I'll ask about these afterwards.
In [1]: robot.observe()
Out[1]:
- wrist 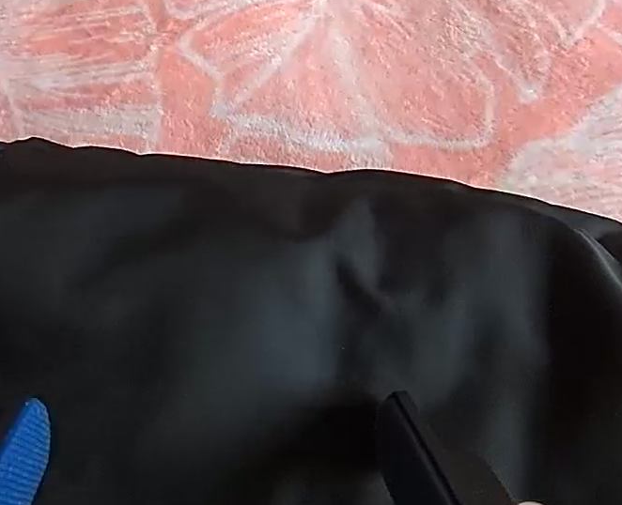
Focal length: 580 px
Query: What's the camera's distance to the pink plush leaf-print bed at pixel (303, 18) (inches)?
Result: 8.6in.
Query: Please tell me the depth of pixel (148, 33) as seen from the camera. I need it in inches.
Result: 8.6in.
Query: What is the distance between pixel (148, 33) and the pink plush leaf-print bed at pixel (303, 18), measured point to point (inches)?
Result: 2.5in.
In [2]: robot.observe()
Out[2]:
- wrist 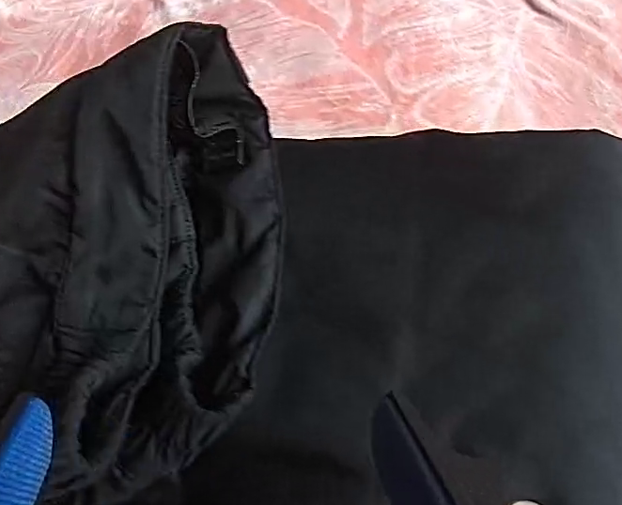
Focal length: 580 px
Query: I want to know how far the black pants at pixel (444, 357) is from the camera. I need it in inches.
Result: 6.7in.
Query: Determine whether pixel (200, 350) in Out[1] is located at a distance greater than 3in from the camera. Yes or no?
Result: Yes.
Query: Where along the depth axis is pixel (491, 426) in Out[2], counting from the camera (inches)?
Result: 6.2in.
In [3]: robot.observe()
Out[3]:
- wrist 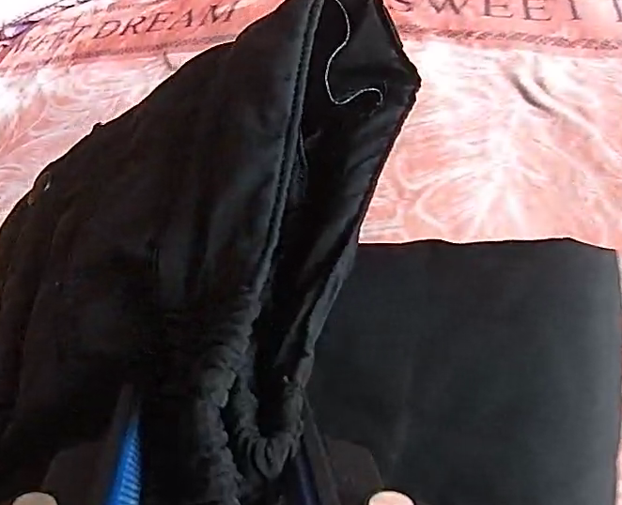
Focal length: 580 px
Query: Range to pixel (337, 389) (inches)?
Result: 9.3in.
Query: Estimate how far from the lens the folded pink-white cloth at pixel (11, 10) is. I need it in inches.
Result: 29.0in.
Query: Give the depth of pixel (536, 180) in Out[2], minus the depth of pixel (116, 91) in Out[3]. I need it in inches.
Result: -14.3in.
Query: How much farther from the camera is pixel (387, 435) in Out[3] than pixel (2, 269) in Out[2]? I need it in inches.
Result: 1.8in.
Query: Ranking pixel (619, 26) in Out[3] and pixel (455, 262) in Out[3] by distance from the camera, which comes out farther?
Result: Pixel (619, 26) in Out[3].
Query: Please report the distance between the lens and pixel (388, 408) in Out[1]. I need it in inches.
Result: 4.3in.
